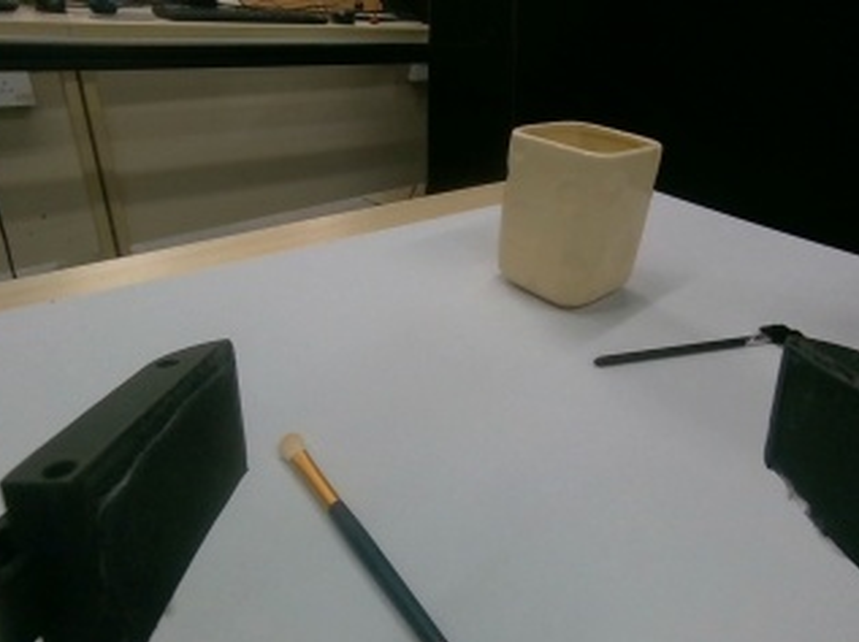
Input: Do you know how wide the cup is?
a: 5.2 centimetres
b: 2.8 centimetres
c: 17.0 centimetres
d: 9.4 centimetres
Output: d
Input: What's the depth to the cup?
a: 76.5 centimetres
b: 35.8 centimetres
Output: b
